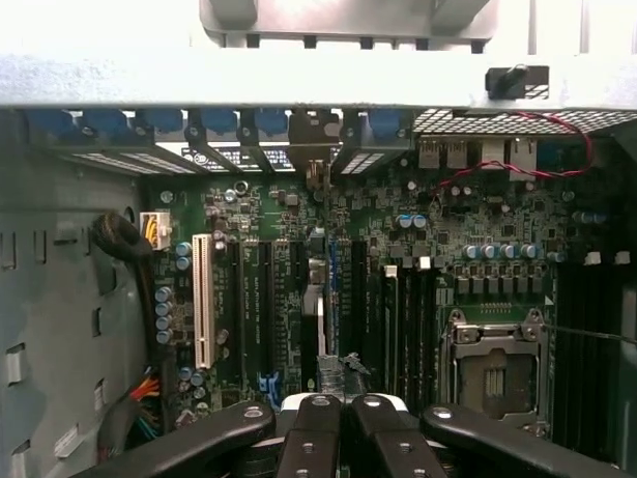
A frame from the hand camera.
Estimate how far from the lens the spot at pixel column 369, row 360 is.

0.273 metres

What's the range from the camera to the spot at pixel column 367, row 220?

0.272 metres

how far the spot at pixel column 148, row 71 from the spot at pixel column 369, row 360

0.220 metres

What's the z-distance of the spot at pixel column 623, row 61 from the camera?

0.123 metres

